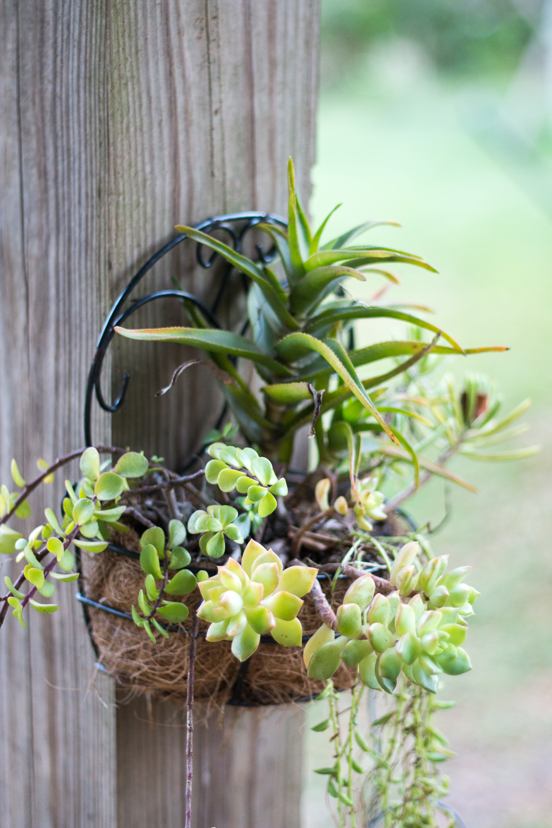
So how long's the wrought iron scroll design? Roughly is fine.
23 centimeters
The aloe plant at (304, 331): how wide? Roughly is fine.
24 centimeters
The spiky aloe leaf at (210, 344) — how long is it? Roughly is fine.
13 centimeters
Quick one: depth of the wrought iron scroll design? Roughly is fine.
69 centimeters
